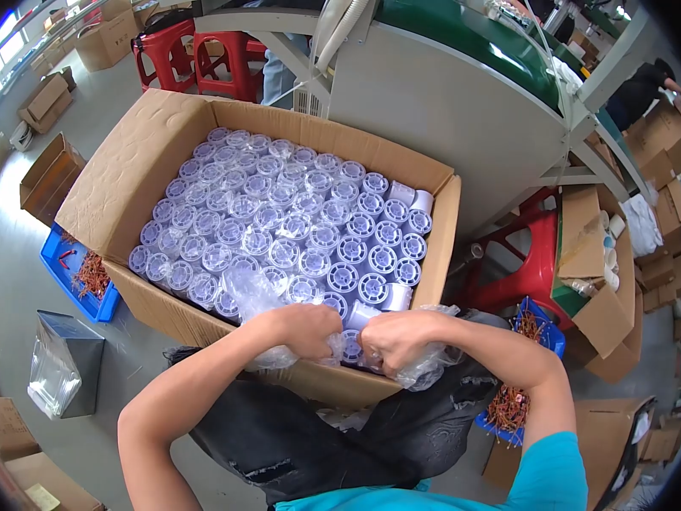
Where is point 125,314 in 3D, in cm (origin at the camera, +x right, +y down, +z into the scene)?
(-77.2, 21.1, 68.9)

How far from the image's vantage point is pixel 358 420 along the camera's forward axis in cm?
49.8

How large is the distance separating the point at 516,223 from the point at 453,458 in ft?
2.571

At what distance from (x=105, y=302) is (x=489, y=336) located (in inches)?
40.59

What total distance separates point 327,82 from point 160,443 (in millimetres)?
624

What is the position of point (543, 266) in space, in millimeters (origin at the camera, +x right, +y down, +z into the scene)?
(509, 25, 509)

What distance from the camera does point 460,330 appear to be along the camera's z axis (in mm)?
294

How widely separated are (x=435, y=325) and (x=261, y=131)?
0.537 metres

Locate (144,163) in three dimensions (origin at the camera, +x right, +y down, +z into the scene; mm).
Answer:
(-381, -184, 382)

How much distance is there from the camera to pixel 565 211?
1.487ft

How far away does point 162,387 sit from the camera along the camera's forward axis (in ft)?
0.655

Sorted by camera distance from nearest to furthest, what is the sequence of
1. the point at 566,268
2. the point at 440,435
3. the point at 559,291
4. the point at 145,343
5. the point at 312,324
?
the point at 312,324
the point at 440,435
the point at 566,268
the point at 559,291
the point at 145,343

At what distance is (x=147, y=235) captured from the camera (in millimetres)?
426

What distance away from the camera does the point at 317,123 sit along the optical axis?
484 mm

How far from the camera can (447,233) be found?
0.446 meters

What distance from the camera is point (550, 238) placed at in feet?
1.684

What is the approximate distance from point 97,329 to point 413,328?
1038mm

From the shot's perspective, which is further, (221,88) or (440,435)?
(221,88)

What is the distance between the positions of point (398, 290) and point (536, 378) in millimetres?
297

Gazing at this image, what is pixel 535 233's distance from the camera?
57.2cm

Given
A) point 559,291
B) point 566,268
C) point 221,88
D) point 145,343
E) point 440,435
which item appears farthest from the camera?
point 221,88

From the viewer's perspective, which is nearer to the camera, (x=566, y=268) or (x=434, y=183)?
(x=566, y=268)

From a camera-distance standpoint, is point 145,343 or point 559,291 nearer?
point 559,291
